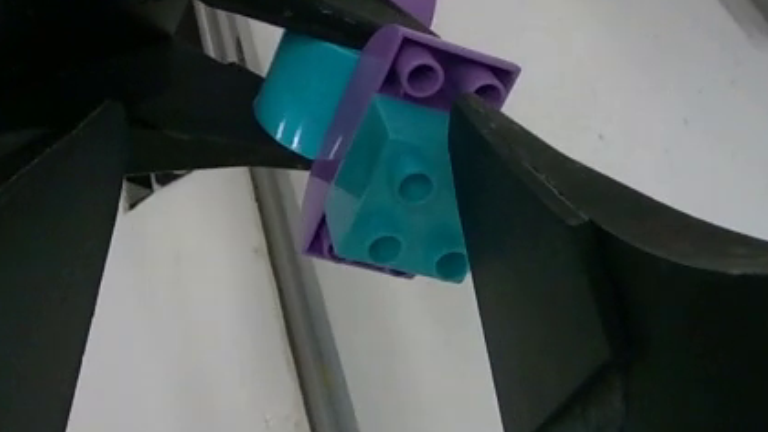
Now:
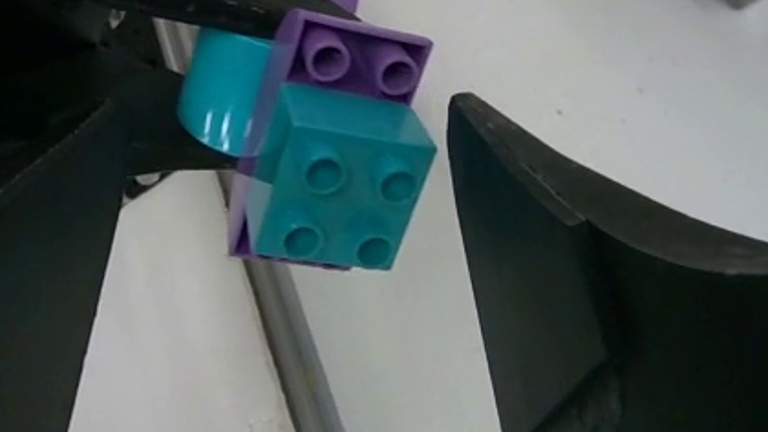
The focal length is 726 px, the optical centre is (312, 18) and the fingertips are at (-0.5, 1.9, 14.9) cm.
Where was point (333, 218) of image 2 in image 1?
[417, 229]
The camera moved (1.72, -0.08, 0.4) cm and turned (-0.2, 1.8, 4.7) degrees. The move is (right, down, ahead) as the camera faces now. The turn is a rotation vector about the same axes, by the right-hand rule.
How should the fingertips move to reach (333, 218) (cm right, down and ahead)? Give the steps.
Match in image 1: (417, 229)
Lens distortion: small
Corrected for the turn = (417, 229) rotated by (0.2, -1.8, -4.7) degrees = (410, 217)
Disparity in x = 410 - 333 = 77 px
Pixels from centre = 410 - 312 = 98 px
Depth = (focal length * move right - pixels from centre * move ahead) / disparity = (726 * 1.72 - 98 * 0.4) / 77 = (1248.72 - 39.2) / 77 = 1209.52 / 77 = 15.7 cm
Right of the camera = (x - centre x) * depth / focal length = (333 - 312) * 15.7 / 726 = 0.5 cm
Down from the camera = (y - centre y) * depth / focal length = (218 - 18) * 15.7 / 726 = 4.3 cm
From the fingertips = (right, down, depth) - fingertips = (0.5, 4.3, 15.7) - (-0.5, 1.9, 14.9) = (1.0, 2.4, 0.8) cm
Is that point where the fingertips would close? no
